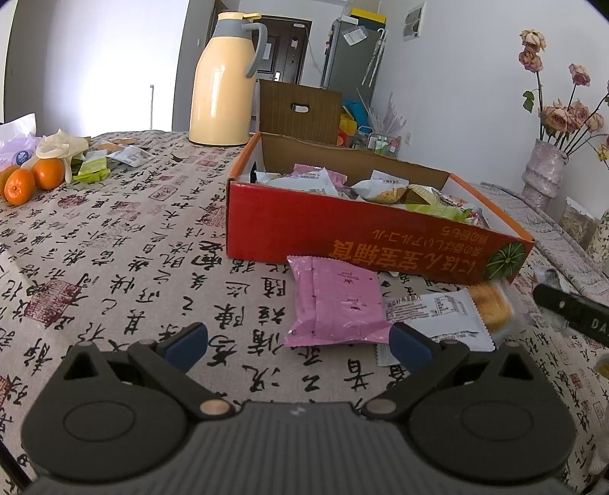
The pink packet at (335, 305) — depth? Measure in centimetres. ~18.4 cm.
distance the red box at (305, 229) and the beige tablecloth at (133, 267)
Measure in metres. ~0.145 m.
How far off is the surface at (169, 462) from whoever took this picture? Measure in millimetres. ~39 mm.
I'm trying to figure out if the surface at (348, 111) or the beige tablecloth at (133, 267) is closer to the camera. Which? The beige tablecloth at (133, 267).
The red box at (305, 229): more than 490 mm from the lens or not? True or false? False.
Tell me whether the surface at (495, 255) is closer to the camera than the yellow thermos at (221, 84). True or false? True.
